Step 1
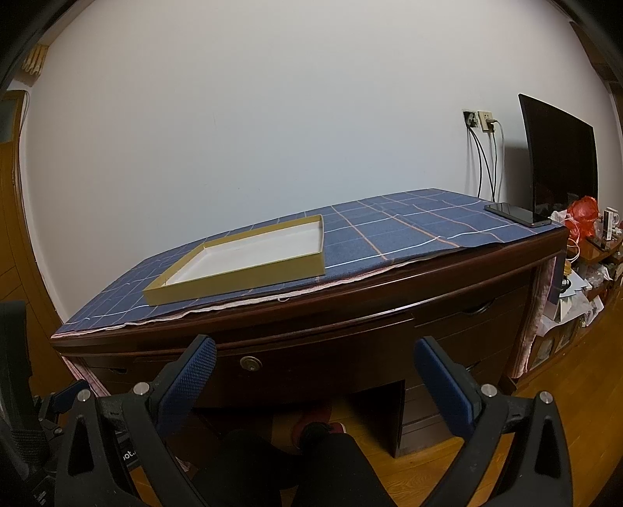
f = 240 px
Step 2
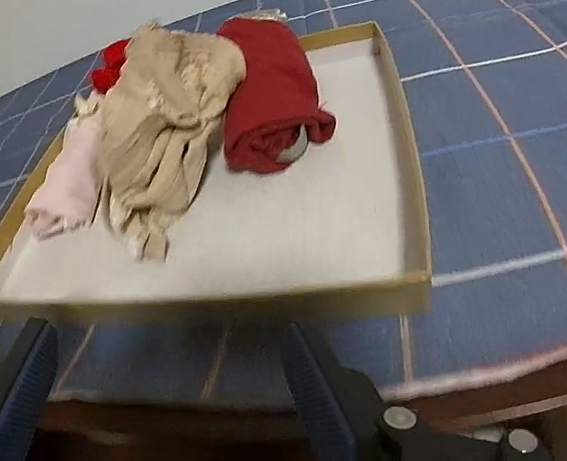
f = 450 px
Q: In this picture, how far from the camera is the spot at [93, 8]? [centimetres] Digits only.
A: 60.9
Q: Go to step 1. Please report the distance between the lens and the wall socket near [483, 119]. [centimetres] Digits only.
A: 74.8
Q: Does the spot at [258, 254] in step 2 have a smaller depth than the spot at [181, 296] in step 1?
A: yes
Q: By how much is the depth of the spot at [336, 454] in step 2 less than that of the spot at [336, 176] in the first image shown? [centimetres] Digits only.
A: 72.4
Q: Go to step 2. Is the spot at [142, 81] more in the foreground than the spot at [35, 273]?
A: yes
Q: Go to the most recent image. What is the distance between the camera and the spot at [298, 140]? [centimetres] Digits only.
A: 30.3
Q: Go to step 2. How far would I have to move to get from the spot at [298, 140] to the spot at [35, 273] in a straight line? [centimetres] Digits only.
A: 22.5
